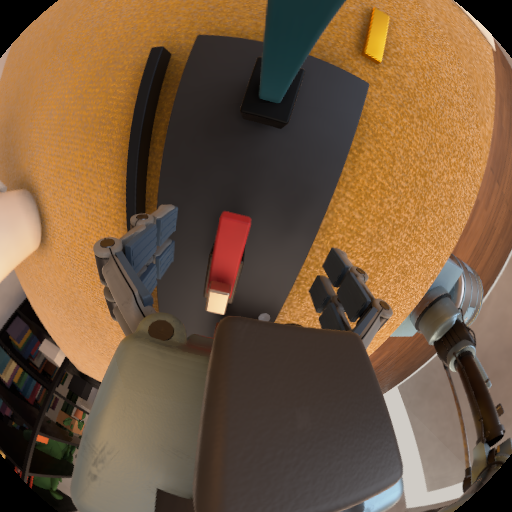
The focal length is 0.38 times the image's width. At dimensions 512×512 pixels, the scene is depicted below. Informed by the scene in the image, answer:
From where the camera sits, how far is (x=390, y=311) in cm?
8.9

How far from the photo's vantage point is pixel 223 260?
0.133m

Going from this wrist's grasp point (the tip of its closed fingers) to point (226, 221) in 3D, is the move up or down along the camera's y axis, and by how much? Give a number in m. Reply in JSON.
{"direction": "up", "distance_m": 0.019}

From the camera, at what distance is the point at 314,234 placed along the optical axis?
0.185 meters

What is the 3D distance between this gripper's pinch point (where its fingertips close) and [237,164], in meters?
0.076

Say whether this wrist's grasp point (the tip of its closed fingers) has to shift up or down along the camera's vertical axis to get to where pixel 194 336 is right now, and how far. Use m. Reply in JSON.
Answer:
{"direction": "down", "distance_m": 0.026}

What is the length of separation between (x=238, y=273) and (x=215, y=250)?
0.035 meters

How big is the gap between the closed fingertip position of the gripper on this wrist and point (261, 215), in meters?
0.044

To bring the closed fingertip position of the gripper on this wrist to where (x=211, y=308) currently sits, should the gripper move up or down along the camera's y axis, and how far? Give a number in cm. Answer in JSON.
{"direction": "down", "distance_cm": 4.2}

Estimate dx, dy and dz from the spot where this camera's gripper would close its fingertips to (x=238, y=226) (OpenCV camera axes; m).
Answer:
(-0.007, -0.017, -0.029)

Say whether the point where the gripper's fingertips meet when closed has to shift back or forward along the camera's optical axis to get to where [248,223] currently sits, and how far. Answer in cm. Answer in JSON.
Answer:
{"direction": "back", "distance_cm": 3.0}

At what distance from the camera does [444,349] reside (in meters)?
0.372

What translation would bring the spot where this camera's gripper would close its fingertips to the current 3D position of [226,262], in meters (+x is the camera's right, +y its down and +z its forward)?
(-0.016, 0.006, -0.016)

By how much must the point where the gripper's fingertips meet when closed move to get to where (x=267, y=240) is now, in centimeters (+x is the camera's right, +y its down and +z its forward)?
(1.5, -1.3, 3.8)

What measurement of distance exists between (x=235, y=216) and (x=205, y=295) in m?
0.083

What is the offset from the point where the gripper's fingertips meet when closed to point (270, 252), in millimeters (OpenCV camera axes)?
(19, -2, 45)

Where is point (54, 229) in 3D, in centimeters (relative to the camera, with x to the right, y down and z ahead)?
(-36.2, -4.8, 21.3)

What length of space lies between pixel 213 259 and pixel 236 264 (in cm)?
1.6

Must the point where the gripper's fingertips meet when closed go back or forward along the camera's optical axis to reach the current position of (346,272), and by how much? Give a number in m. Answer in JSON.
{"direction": "back", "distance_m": 0.023}

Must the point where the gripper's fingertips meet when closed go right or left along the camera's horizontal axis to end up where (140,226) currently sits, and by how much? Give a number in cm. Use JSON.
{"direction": "left", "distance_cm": 5.9}
